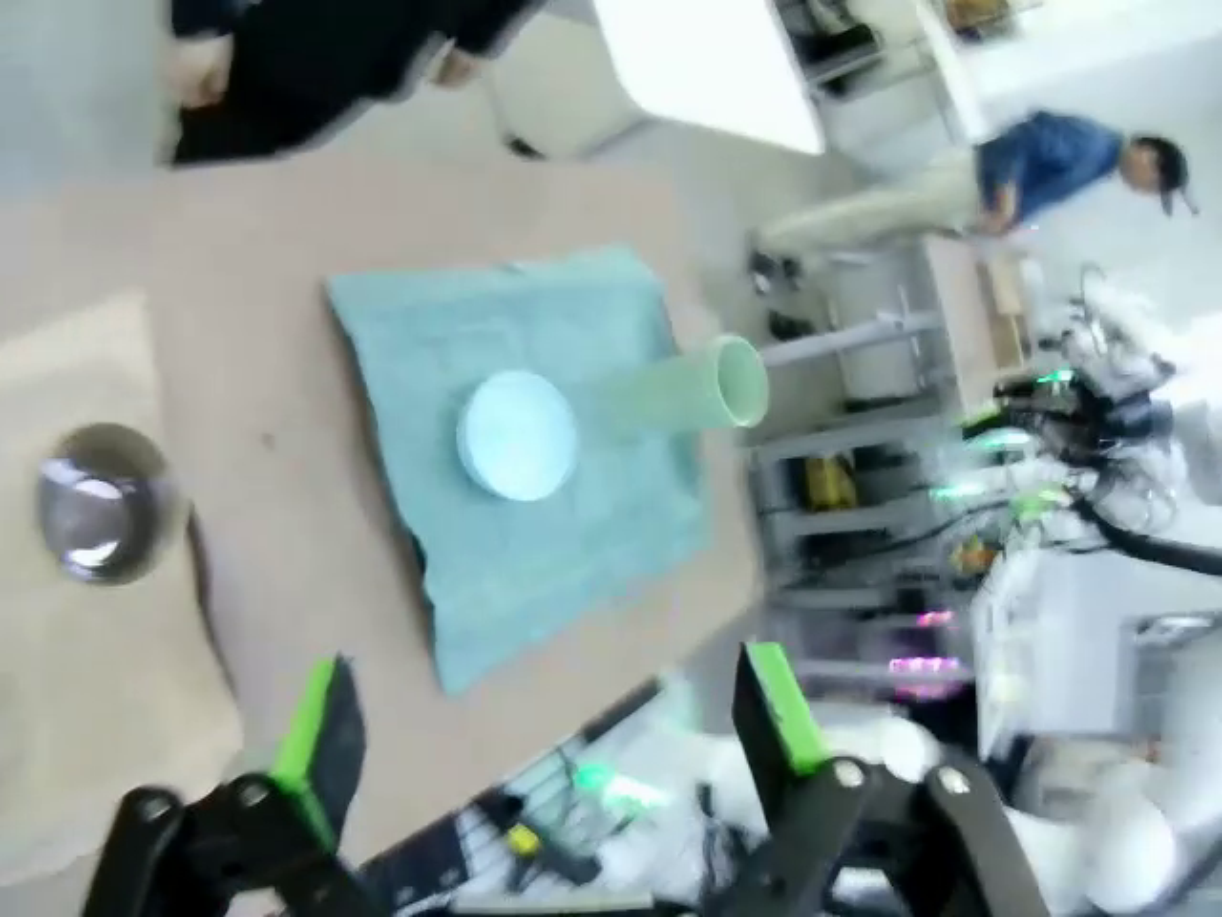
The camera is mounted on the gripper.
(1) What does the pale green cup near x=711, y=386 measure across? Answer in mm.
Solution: approximately 71 millimetres
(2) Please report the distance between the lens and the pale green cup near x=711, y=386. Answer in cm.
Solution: approximately 62.2 centimetres
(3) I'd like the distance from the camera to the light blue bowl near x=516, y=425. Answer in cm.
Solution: approximately 59.7 centimetres
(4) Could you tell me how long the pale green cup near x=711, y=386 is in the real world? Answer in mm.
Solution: approximately 180 millimetres
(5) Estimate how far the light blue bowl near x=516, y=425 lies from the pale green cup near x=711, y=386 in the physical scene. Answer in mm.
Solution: approximately 179 millimetres
